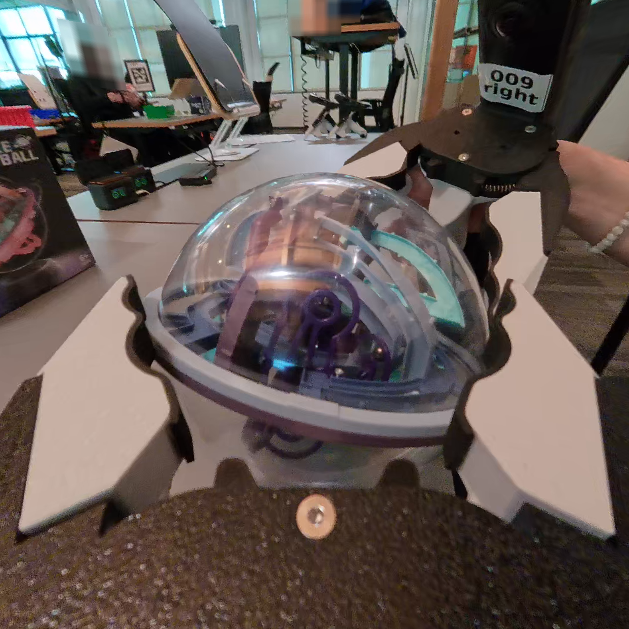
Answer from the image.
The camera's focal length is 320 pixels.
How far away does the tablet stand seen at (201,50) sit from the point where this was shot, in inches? It's roughly 34.8 in from the lens.
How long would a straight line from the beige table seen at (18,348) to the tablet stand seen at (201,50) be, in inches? The distance is about 38.9 in.
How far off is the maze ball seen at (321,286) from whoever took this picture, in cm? I'd estimate 11.0 cm.
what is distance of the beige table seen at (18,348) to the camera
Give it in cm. Close to 29.9 cm.
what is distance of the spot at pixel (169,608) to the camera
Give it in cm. About 4.4 cm.
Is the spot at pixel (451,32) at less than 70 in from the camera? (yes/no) No.
